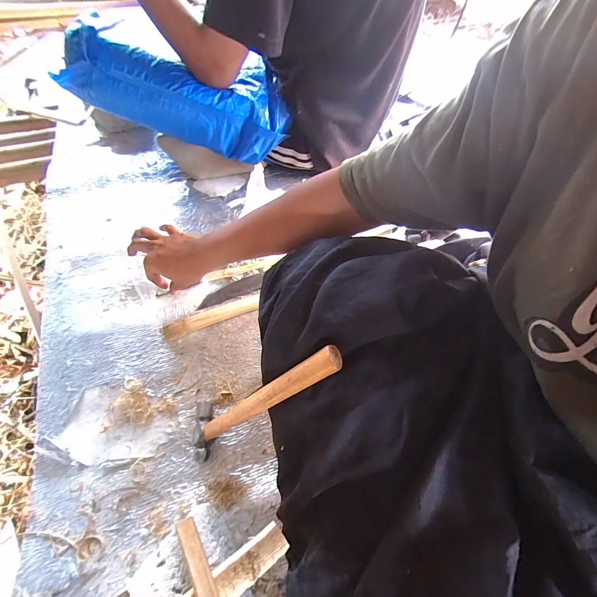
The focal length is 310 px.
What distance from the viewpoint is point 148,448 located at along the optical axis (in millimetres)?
425

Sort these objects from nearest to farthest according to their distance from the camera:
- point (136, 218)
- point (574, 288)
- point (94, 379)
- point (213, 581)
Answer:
point (574, 288), point (213, 581), point (94, 379), point (136, 218)

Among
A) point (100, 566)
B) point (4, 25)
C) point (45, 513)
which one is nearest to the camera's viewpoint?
point (100, 566)

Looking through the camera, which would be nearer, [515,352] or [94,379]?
[515,352]

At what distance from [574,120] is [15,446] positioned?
1.294m

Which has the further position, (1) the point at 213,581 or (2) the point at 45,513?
(2) the point at 45,513

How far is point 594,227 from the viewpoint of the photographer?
18.8cm

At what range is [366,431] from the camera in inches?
11.65

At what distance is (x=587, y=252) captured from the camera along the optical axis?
194mm

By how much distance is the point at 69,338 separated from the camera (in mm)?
512

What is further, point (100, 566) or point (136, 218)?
point (136, 218)

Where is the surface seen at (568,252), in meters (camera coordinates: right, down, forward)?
(0.181, -0.031, 0.202)

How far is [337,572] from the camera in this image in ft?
0.935

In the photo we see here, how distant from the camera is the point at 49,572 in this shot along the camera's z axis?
1.170ft

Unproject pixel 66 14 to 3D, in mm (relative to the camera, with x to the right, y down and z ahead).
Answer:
(-812, -994, 1110)

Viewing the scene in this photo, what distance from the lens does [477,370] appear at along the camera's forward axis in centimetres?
28.1

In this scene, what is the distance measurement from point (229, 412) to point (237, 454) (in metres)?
0.088

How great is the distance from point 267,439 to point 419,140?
401mm

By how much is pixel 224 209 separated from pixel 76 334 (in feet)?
1.170

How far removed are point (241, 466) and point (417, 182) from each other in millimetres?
406

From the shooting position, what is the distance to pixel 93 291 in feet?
1.826

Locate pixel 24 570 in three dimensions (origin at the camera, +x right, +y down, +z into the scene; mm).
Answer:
(-324, 321, 364)

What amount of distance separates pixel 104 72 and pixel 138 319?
0.401 meters
